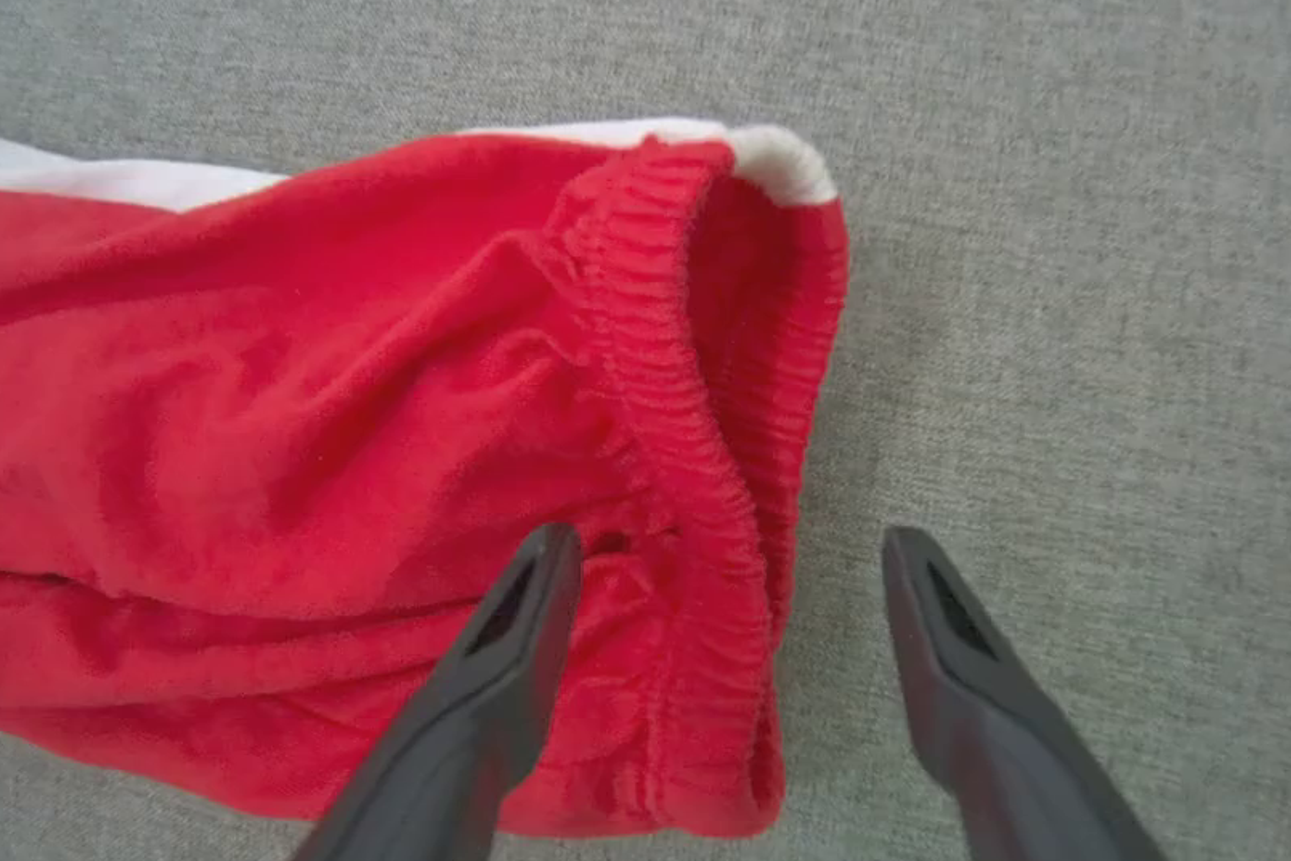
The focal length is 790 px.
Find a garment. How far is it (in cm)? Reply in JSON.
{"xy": [161, 419], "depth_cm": 12.6}
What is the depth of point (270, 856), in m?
0.151
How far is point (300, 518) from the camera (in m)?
0.124
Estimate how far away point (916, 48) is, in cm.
15.8
